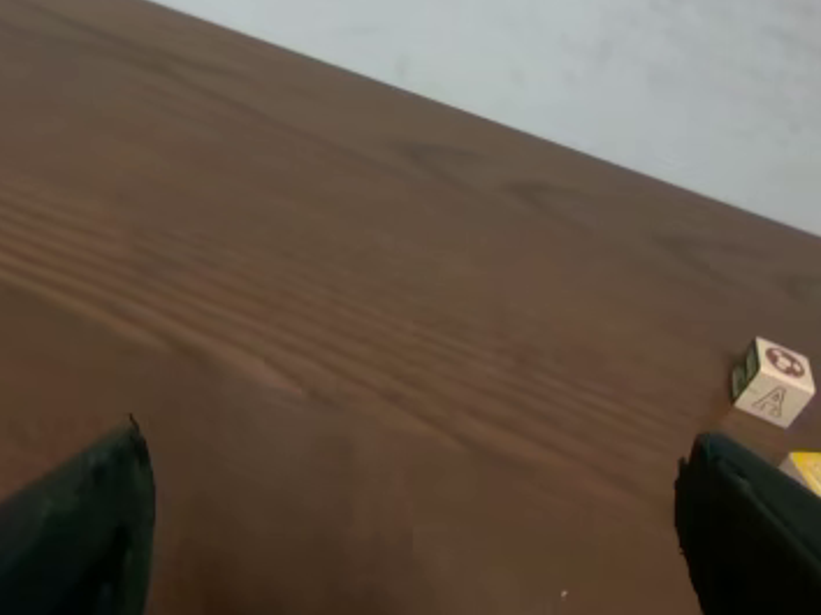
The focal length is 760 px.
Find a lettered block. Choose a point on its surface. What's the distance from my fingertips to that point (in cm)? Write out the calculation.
Where the fingertips would meet: pixel (410, 470), depth ≈ 9.5 cm
Lettered block: pixel (771, 374), depth ≈ 38.5 cm
Forward = object depth − fingertip depth = 38.5 − 9.5 = 29.0 cm
Right of the fingertips ≈ 18.2 cm
Down from the fingertips ≈ 5.4 cm
Straight-line distance = √(forward² + right² + down²) = √(29.0² + 18.2² + 5.4²) = 34.7 cm
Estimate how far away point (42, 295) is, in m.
0.321
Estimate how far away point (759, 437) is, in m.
0.387
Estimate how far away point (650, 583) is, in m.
0.294
